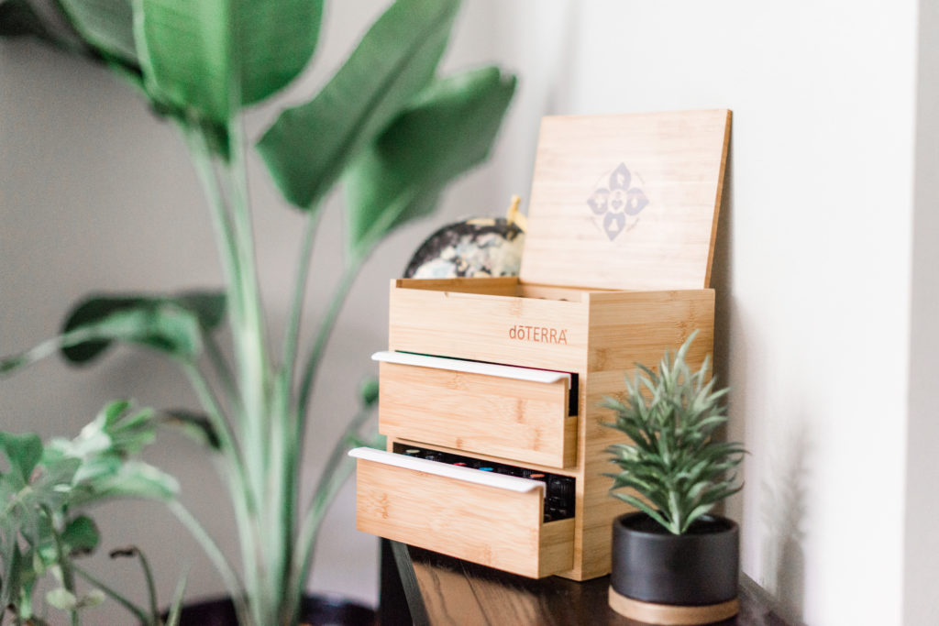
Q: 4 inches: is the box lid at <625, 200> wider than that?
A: Yep
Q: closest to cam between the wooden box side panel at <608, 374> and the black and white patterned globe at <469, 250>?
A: wooden box side panel
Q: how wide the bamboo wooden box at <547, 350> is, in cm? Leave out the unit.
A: 21.4
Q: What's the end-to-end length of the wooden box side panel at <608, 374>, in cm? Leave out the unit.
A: 24.0
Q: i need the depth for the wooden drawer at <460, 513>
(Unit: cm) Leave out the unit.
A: 97.6
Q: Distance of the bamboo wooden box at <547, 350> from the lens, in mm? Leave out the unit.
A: 948
